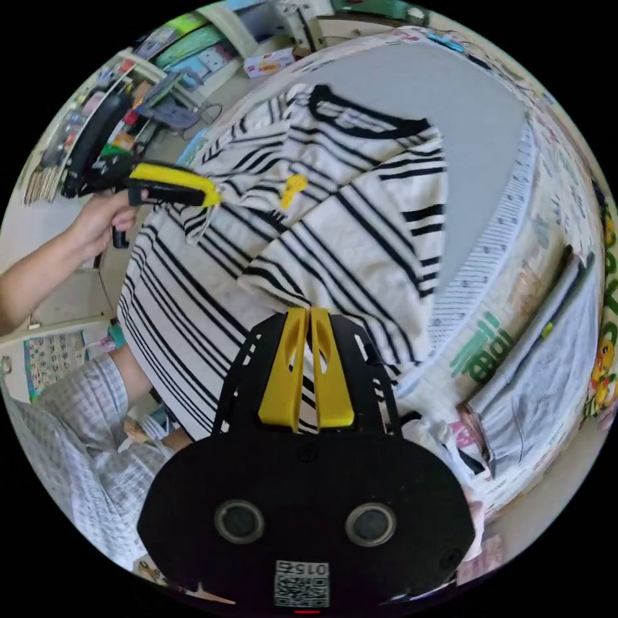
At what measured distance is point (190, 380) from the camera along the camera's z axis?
478 mm

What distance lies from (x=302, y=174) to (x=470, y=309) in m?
0.470

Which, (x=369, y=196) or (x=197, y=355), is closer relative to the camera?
(x=369, y=196)

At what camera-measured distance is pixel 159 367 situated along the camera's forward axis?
0.513 metres

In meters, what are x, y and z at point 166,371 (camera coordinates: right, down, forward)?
(-0.504, 0.191, 0.505)

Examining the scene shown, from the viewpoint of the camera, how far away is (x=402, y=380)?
35.6 cm

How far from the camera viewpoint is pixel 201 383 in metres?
0.468

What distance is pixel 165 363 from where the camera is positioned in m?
0.501

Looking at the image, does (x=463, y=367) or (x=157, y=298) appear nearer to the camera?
(x=463, y=367)

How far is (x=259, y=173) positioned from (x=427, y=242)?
416 mm

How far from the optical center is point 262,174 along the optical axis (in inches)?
13.93

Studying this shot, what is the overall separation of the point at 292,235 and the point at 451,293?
0.351 metres

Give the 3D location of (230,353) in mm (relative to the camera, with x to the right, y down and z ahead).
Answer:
(-203, 92, 433)

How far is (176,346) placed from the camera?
479 mm

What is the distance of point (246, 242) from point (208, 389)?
1.388ft

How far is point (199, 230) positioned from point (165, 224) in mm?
206

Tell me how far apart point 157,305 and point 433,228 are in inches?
31.45

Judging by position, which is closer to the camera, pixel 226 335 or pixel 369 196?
pixel 369 196

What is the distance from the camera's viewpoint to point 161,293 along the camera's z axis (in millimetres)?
475

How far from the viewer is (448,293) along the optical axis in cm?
29.9

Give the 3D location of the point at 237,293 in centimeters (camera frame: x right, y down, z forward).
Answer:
(-17.1, -5.7, 41.1)
